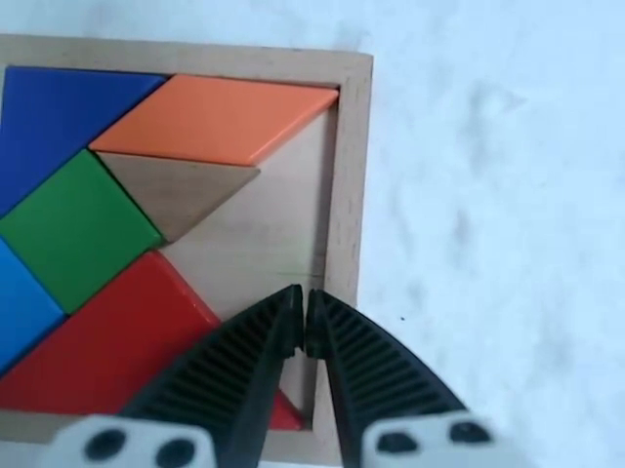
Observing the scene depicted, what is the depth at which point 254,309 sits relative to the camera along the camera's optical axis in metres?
0.117

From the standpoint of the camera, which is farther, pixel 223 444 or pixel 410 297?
pixel 410 297

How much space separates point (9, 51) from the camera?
0.142 metres

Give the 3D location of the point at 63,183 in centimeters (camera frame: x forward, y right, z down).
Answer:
(13.6, -7.9, -1.6)

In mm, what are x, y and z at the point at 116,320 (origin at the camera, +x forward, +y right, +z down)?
(135, -62, 26)

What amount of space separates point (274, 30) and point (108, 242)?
87mm

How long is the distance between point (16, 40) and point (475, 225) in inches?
6.36

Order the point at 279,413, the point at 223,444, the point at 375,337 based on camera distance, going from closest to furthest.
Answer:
1. the point at 223,444
2. the point at 375,337
3. the point at 279,413

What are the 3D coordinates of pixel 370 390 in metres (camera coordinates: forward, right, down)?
(0.090, 0.010, 0.032)

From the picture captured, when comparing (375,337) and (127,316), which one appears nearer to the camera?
(375,337)

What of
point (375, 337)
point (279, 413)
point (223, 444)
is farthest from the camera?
point (279, 413)

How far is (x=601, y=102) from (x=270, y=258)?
0.122 metres

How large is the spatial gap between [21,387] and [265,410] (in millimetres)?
84

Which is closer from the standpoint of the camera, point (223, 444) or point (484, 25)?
point (223, 444)

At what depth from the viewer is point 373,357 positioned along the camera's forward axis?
0.100 meters

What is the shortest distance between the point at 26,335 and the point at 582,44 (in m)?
0.203

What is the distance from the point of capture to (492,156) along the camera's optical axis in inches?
5.77

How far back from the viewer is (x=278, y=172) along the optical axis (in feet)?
0.466

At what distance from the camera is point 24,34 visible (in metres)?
0.142

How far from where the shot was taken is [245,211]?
0.465 ft

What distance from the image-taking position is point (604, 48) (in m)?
0.149

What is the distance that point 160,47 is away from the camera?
0.463 ft

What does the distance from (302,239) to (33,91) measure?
0.318ft
